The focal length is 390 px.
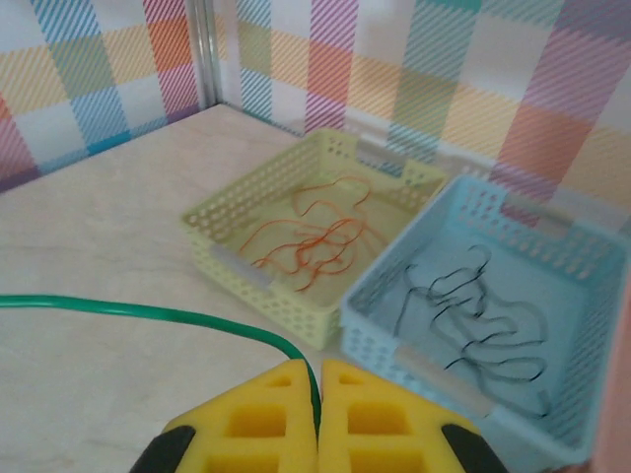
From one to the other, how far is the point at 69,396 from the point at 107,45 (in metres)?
0.572

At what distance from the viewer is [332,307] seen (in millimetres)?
344

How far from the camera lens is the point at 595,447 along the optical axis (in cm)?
26.5

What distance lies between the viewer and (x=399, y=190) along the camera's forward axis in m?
0.561

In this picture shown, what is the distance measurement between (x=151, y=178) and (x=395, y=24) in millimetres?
434

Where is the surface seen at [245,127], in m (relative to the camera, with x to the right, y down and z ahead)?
(-0.126, -0.214, 0.752)

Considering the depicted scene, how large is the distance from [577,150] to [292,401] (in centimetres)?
55.4

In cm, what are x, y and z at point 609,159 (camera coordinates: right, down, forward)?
(36.5, -9.6, 46.9)

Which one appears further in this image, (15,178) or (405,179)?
(15,178)

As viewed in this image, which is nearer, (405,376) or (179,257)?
(405,376)

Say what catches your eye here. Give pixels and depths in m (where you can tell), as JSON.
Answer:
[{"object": "blue basket", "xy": [394, 360], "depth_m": 0.318}, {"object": "yellow-green basket", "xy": [221, 247], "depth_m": 0.391}, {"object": "green cable", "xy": [148, 313]}]

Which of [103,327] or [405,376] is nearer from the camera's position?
[405,376]

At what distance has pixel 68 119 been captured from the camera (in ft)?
2.149

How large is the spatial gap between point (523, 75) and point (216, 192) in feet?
1.334

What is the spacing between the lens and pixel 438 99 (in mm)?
563

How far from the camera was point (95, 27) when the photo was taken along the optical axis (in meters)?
0.624

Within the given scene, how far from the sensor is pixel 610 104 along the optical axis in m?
0.442

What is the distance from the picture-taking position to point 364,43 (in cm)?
59.0
